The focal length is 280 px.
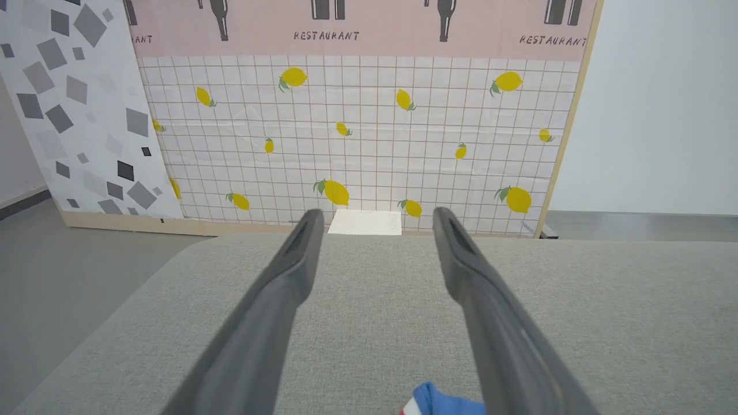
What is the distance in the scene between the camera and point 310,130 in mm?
856

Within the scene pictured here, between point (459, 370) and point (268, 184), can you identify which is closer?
point (459, 370)

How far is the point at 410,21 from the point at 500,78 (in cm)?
28.6

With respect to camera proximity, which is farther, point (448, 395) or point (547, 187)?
point (547, 187)

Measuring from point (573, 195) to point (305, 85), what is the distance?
3.466ft

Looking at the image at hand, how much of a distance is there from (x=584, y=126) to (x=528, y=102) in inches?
14.04

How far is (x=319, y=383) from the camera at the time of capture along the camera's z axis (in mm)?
223

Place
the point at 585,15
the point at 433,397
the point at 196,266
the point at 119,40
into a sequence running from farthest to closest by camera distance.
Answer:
the point at 119,40 → the point at 585,15 → the point at 196,266 → the point at 433,397

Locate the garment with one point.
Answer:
(444,402)

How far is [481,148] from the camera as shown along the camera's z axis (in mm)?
841

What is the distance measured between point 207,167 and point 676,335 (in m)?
1.10

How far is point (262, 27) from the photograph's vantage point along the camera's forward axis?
743mm

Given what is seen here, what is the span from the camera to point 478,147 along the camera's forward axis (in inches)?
33.08

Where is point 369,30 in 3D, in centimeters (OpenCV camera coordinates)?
(0.5, -43.5, 73.1)

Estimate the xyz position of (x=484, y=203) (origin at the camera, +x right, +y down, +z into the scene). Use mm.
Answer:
(378, 19, 914)

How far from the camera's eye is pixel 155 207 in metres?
1.02

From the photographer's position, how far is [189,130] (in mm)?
882

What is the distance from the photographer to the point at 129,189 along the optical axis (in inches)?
39.23
